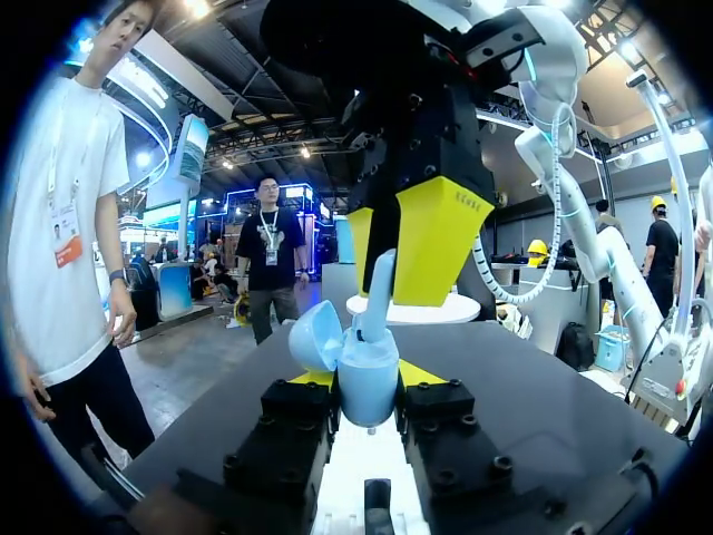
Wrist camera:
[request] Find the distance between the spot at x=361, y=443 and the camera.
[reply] 0.7 feet.
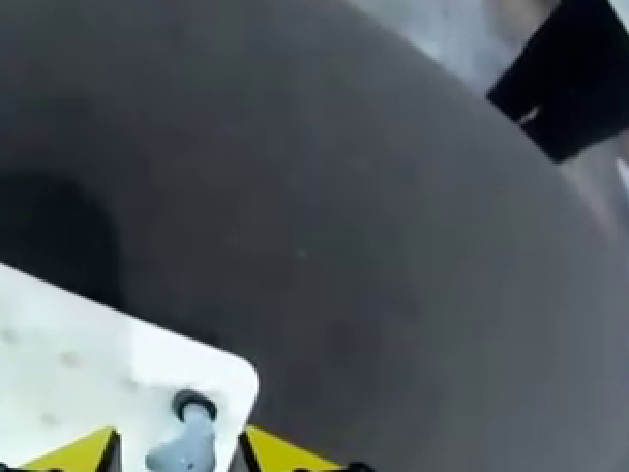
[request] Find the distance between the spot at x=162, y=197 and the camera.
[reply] 0.5 feet.
